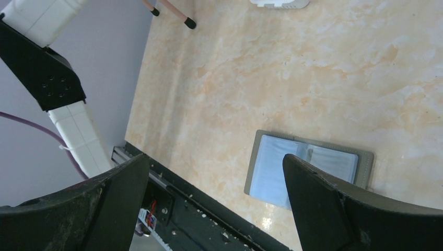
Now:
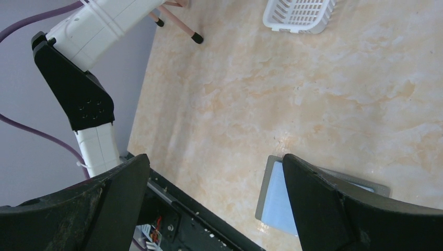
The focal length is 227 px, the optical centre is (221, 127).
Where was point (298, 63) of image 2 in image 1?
[285, 38]
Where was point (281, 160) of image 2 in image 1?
[268, 133]
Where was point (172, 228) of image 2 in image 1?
[166, 211]
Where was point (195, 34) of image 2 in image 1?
[188, 19]
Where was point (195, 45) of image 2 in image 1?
[189, 31]
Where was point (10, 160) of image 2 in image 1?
[9, 147]
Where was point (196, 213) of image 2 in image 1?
[190, 196]
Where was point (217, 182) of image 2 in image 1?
[208, 162]
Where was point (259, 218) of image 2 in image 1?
[248, 193]
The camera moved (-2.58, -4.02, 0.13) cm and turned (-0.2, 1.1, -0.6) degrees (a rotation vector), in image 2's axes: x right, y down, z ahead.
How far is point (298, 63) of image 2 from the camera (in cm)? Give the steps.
Same point in image 1: (285, 38)
Lens distortion: small
Without the rotation = (285, 38) rotated by (0.2, -1.1, 0.6) degrees = (281, 38)
Shift in y = 38 - 63 = -25 px
Pixels from centre = 38 - 127 = -89 px
Depth = (focal length × move down - pixels from centre × move ahead) / shift = (227 × (-4.02) - (-89) × 0.13) / (-25) = (-912.54 - (-11.57)) / (-25) = -900.97 / (-25) = 36.0 cm
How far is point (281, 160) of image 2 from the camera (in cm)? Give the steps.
Same point in image 1: (268, 133)
Lens distortion: small
Without the rotation = (268, 133) rotated by (0.2, -1.1, 0.6) degrees = (263, 133)
Shift in y = 133 - 160 = -27 px
Pixels from centre = 133 - 127 = 6 px
Depth = (focal length × move down - pixels from centre × move ahead) / shift = (227 × (-4.02) - 6 × 0.13) / (-27) = (-912.54 - 0.78) / (-27) = -913.32 / (-27) = 33.8 cm
